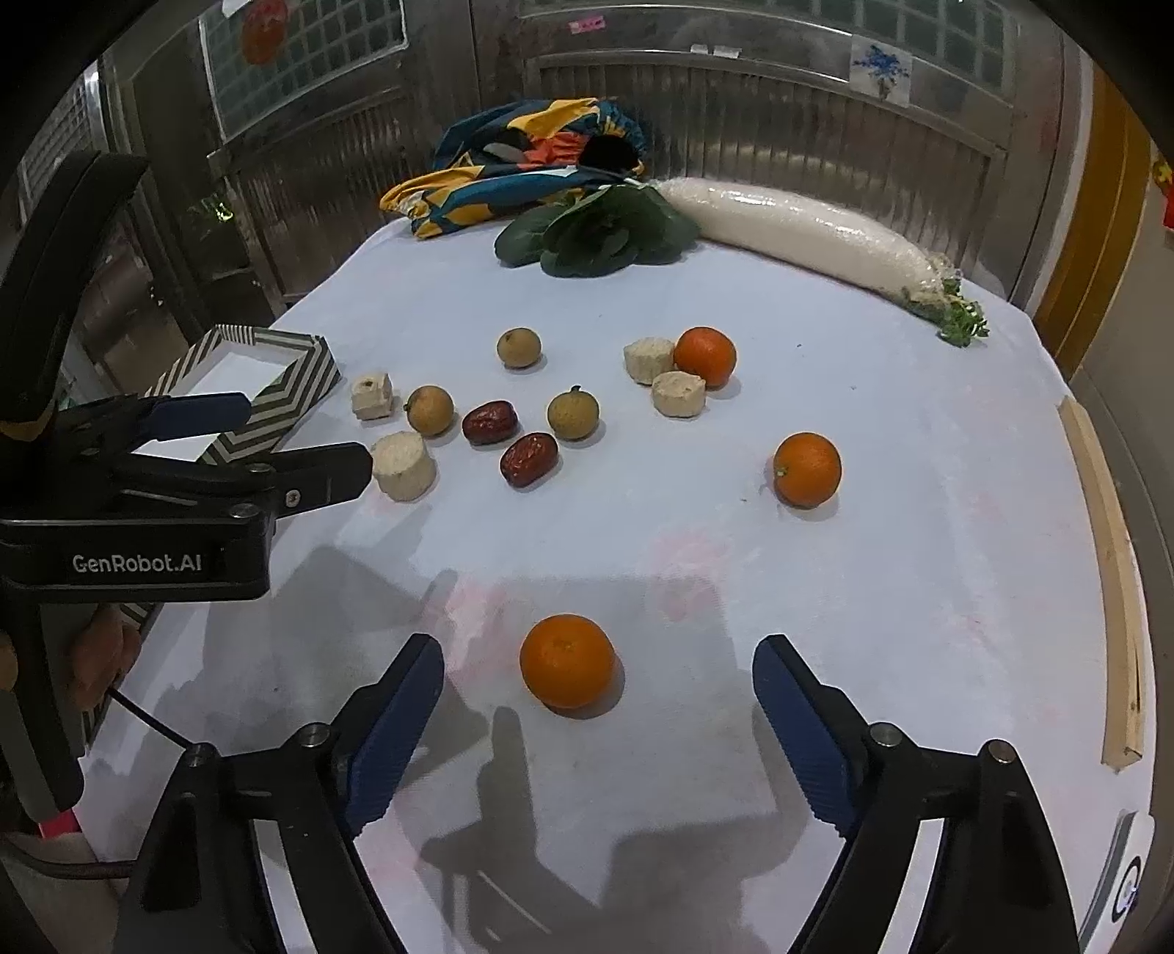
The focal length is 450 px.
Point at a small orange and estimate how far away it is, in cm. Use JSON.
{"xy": [569, 657], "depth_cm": 13.7}
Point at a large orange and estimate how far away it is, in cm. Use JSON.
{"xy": [703, 352], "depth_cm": 21.9}
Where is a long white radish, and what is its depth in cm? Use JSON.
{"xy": [821, 236], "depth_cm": 29.5}
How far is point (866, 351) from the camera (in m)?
0.262
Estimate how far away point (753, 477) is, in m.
0.204
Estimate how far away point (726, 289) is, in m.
0.306
